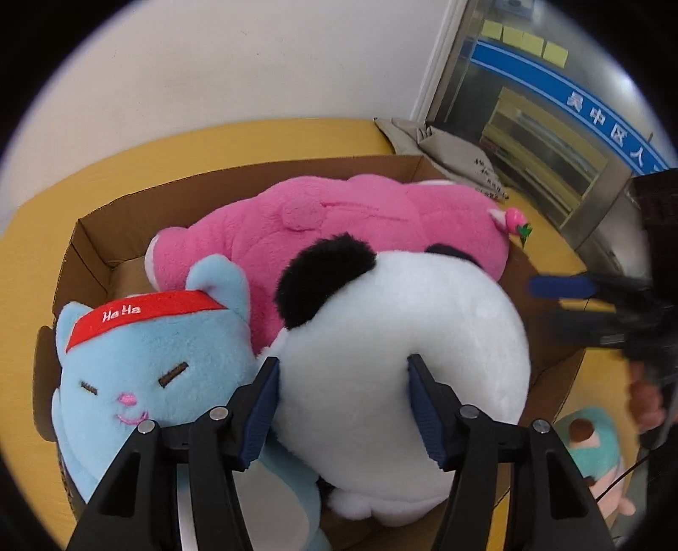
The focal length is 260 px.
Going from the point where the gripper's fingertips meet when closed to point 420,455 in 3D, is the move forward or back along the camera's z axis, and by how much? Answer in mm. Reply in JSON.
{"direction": "back", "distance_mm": 23}

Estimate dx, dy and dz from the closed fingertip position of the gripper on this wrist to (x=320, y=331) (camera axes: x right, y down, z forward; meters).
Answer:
(-0.008, -0.017, -0.015)

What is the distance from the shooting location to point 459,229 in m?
0.21

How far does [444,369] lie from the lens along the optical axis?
11.1 centimetres

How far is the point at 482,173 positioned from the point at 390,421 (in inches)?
25.03

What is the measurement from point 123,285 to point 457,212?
0.35 meters

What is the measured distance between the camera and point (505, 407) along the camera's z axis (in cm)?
10.6

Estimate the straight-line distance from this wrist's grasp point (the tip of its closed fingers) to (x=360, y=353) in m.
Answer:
0.02

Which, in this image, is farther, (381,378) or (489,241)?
(489,241)

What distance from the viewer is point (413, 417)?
10.8 centimetres

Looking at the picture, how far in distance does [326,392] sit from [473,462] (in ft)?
0.24

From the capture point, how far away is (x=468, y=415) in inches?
2.85

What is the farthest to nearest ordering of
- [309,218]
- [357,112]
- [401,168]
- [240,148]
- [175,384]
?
[357,112] → [240,148] → [401,168] → [309,218] → [175,384]

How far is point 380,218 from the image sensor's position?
0.19 meters

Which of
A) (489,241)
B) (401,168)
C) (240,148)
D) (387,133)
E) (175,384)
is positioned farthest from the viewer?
(387,133)

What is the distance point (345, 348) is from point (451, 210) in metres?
0.17

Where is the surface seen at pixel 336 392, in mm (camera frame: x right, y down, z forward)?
(-1, 45, 111)

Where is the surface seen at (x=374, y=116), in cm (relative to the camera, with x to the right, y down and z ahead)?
(11.5, -57.2, 71.2)

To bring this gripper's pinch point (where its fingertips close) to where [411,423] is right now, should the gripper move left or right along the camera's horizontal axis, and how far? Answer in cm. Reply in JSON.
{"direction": "right", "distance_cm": 3.4}

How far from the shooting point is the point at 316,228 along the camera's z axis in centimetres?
17.8

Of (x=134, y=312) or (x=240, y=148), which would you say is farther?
(x=240, y=148)

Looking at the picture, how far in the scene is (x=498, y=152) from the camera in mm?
658

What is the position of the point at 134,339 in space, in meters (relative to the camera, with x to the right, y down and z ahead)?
(-0.095, 0.022, 0.092)

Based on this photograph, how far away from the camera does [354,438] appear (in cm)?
11.3

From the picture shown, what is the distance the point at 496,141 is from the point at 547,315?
2.435ft

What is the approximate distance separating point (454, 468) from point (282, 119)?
0.77 m
